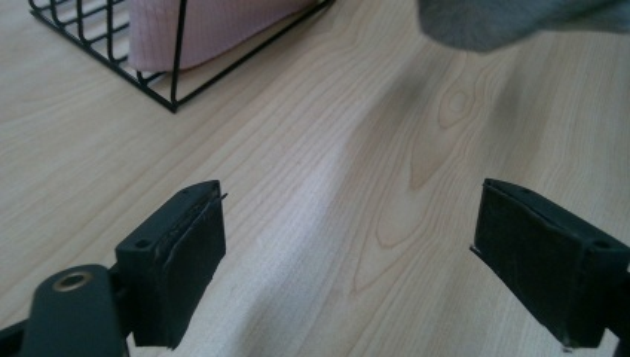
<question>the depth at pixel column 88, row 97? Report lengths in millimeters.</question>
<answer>Approx. 208 mm.</answer>
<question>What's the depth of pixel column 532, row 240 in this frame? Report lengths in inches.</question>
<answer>Approx. 2.8 in.</answer>
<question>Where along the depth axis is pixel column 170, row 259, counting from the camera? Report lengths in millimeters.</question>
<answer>Approx. 69 mm.</answer>
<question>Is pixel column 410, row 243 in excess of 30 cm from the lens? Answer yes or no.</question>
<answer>No.</answer>
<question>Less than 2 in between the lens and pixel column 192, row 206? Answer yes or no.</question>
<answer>No.</answer>
